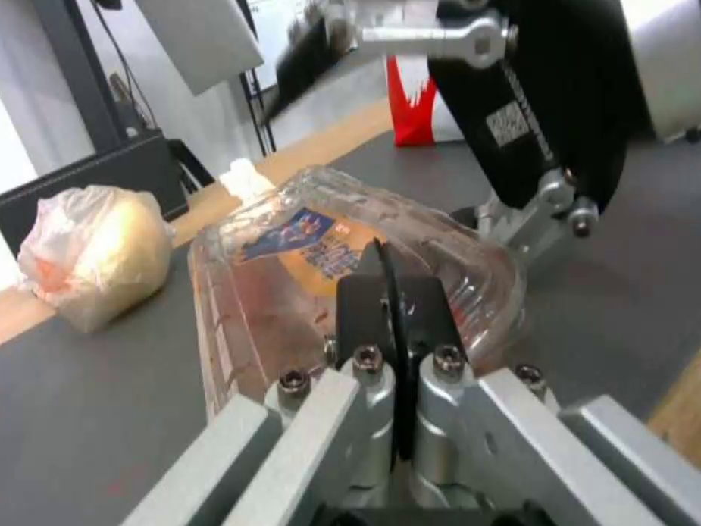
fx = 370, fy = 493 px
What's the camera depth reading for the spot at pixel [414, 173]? 0.326 metres
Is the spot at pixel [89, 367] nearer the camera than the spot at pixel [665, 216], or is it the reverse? the spot at pixel [665, 216]
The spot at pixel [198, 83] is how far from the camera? 1.760 metres
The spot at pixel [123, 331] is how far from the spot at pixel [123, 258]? 0.039 metres
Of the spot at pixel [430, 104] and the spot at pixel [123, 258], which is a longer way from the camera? the spot at pixel [430, 104]
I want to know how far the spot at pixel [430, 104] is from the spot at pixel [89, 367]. 0.313 metres
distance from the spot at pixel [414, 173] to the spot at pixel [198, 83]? 1.736 metres
